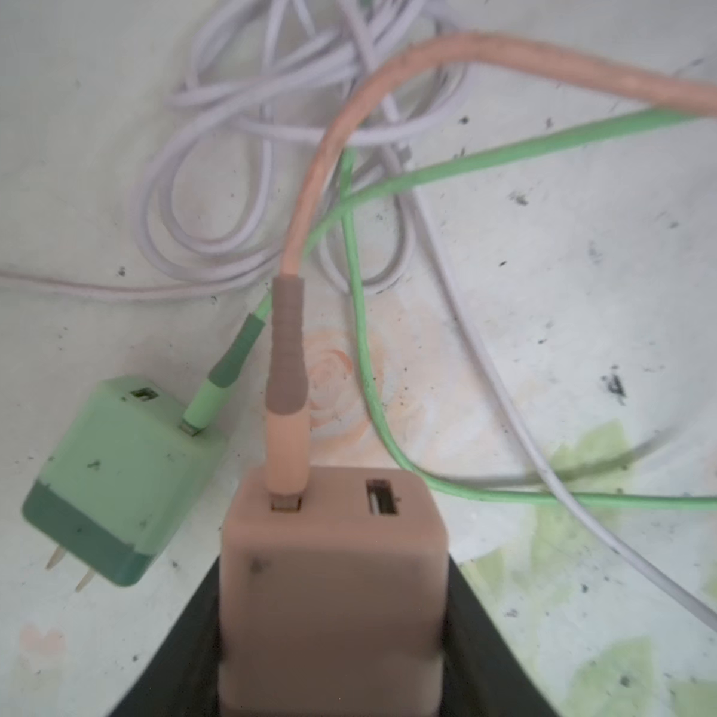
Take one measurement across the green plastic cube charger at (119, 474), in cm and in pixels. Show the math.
Physical size ≈ 4.1 cm
Edge pixels: (63, 437), (184, 517)
Size in the image = √((184 − 63)² + (517 − 437)²) = 145 px
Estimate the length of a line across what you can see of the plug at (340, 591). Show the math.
Physical size ≈ 3.9 cm
Edge pixels: (220, 590), (446, 593)
Size in the image = √((446 − 220)² + (593 − 590)²) = 226 px
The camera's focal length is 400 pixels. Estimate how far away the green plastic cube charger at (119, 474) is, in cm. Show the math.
Distance from the camera = focal length × physical size / size in the image = 400 × 4.1 / 145 = 11.3 cm
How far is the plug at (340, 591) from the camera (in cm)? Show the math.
Distance from the camera = focal length × physical size / size in the image = 400 × 3.9 / 226 = 6.9 cm
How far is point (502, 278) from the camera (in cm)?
13.6
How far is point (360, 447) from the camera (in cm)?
13.9
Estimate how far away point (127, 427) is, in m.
0.12
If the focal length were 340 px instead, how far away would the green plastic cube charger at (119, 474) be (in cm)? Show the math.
Distance from the camera = focal length × physical size / size in the image = 340 × 4.1 / 145 = 9.6 cm
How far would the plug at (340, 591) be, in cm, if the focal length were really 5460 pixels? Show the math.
Distance from the camera = focal length × physical size / size in the image = 5460 × 3.9 / 226 = 94.2 cm
